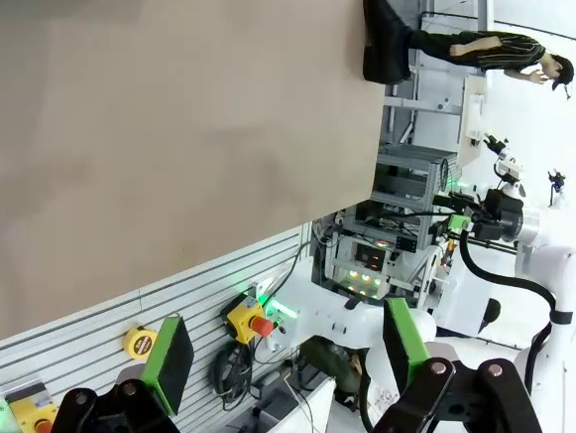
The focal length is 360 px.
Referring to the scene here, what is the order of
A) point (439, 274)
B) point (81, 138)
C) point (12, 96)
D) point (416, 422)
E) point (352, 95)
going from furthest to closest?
point (439, 274) > point (352, 95) > point (81, 138) > point (12, 96) > point (416, 422)

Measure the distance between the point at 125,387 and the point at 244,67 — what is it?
1.453 ft

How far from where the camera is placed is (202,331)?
2.389ft

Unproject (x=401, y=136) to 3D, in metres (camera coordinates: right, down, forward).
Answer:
(1.159, -0.815, 3.516)

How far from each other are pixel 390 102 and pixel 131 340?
219.2 cm

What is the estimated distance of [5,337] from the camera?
270mm

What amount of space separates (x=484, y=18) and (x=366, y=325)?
13.457 ft

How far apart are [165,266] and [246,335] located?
0.37m

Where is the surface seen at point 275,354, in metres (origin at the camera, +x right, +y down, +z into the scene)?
(-0.035, 0.386, 0.966)

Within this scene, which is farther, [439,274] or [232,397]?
[439,274]

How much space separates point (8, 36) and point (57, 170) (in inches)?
5.45

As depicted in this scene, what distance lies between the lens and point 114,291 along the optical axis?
1.244 feet

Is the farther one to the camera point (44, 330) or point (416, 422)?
point (44, 330)

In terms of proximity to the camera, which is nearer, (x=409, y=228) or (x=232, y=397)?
(x=232, y=397)

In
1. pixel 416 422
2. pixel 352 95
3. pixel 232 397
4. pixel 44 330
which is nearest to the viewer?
pixel 416 422

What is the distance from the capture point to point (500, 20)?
3260 mm

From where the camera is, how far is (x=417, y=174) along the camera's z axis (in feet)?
9.38

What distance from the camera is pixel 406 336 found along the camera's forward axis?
0.377 ft

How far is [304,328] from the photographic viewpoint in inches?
33.32

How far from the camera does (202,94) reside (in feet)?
1.37

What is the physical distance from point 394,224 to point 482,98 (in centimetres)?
118.5

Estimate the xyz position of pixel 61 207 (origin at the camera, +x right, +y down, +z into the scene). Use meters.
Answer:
(-0.222, -0.009, 0.306)

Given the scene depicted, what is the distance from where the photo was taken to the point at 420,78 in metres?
3.55
